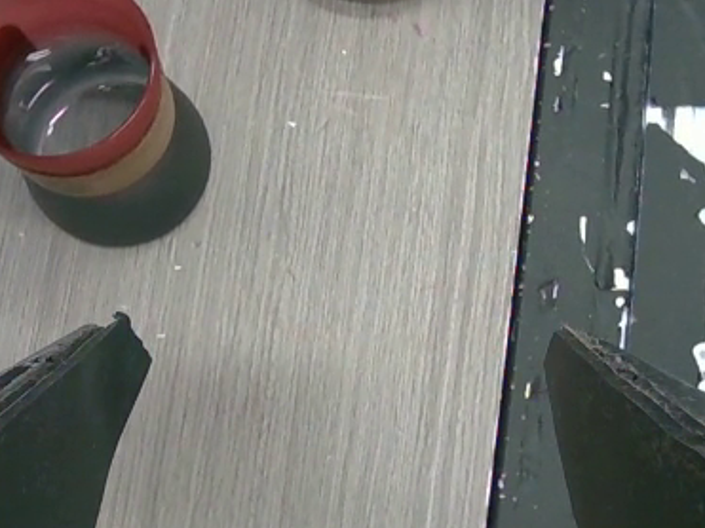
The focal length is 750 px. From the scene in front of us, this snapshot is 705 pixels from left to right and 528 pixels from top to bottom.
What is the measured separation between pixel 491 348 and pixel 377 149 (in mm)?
120

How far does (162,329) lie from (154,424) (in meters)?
0.046

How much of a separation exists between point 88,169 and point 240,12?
0.548ft

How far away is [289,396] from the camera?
37.2 cm

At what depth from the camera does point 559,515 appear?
377 mm

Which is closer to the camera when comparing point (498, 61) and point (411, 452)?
point (411, 452)

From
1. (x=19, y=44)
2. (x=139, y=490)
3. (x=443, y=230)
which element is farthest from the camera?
(x=443, y=230)

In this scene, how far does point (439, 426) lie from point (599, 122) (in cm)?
18.8

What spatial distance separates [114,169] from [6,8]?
6.6cm

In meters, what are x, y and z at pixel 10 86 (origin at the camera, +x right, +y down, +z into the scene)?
(-0.127, -0.066, 0.276)

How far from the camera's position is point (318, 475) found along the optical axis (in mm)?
369

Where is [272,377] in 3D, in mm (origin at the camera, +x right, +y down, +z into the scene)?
(-40, 56, 373)

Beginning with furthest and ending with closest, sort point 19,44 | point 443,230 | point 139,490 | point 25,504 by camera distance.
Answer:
point 443,230 > point 139,490 > point 19,44 > point 25,504

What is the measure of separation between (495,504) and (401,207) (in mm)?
158

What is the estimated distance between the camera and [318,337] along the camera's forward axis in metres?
0.378

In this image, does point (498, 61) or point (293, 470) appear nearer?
point (293, 470)

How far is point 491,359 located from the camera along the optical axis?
0.386 meters

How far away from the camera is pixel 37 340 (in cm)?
36.3

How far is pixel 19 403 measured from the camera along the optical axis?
0.101m

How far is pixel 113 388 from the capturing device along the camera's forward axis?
0.142 m

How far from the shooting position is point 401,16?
0.406 meters

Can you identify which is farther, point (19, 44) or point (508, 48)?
point (508, 48)

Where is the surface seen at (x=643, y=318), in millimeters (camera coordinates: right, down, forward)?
(155, 29, 395)
